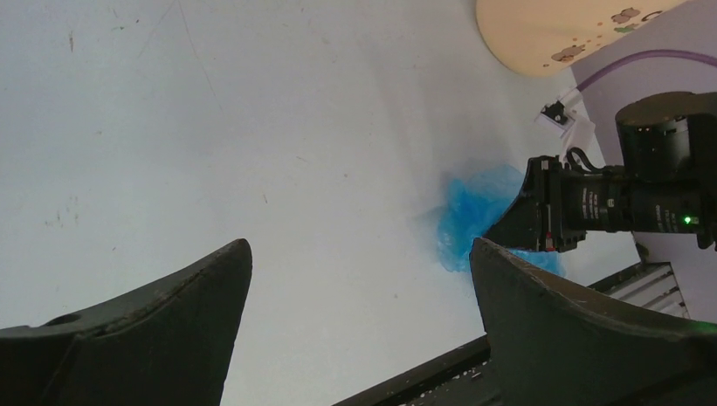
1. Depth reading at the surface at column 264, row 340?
approx. 39.2 cm
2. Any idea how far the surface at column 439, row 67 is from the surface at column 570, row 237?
approx. 32.6 cm
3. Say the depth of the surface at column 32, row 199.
approx. 34.4 cm
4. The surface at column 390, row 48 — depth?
approx. 54.5 cm
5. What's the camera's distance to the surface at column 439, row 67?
approx. 57.5 cm
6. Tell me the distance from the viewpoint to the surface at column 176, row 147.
approx. 40.2 cm
